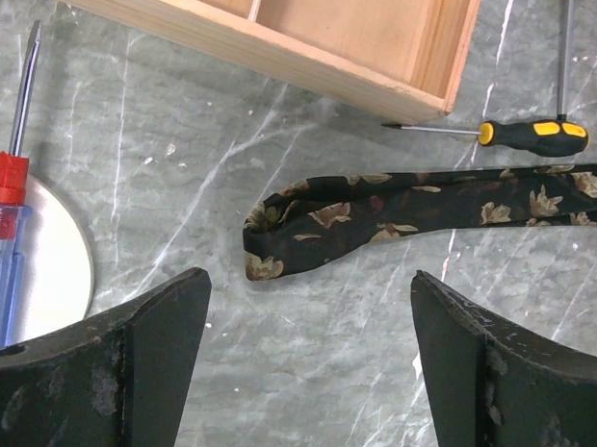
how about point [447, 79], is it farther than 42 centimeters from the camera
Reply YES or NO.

NO

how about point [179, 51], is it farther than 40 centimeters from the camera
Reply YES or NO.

NO

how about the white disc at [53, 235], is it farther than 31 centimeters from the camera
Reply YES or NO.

NO

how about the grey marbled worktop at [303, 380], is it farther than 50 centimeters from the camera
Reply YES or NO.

NO

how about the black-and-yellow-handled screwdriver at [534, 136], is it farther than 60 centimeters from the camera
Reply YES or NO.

NO

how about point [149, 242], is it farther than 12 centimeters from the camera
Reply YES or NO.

YES

